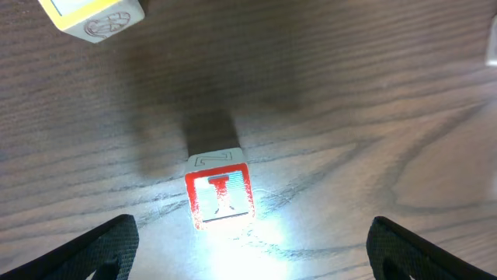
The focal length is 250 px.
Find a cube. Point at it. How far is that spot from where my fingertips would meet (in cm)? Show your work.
Where the fingertips would meet: pixel (247, 229), depth ≈ 9.5 cm
Cube: pixel (92, 19), depth ≈ 9.9 cm
Ahead = object depth - fingertip depth = 9.9 - 9.5 = 0.4 cm
Right of the fingertips ≈ -6.2 cm
Down from the fingertips ≈ -8.1 cm
Total distance = √(ahead² + right² + down²) = √(0.4² + (-6.2)² + (-8.1)²) = 10.2 cm
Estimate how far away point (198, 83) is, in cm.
13.6
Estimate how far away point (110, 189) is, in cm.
14.1
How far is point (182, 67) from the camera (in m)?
0.133
